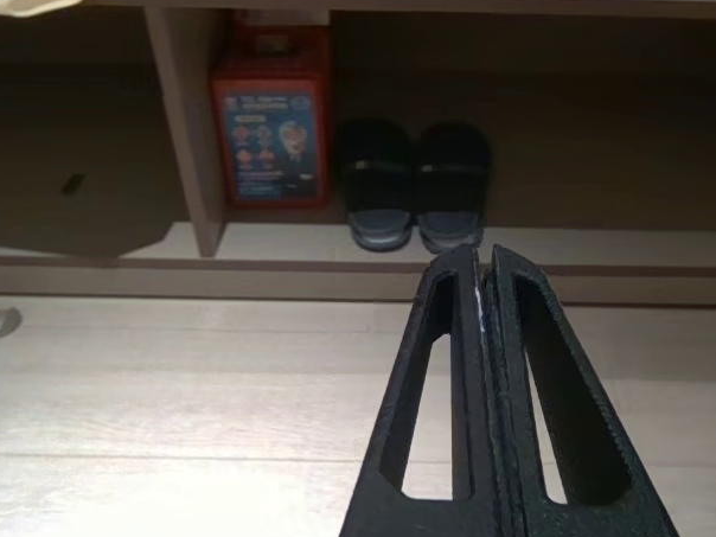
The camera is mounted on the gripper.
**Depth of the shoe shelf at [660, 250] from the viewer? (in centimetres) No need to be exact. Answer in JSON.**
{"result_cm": 99}

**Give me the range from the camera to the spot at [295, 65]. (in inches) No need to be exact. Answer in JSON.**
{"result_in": 38}

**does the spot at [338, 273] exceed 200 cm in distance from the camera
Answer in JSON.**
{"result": false}

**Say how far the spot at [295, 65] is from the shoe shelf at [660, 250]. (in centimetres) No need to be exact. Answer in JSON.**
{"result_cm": 53}

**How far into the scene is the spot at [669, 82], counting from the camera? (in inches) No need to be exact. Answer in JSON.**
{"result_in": 50}

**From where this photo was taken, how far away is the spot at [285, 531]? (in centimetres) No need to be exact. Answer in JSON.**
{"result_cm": 80}

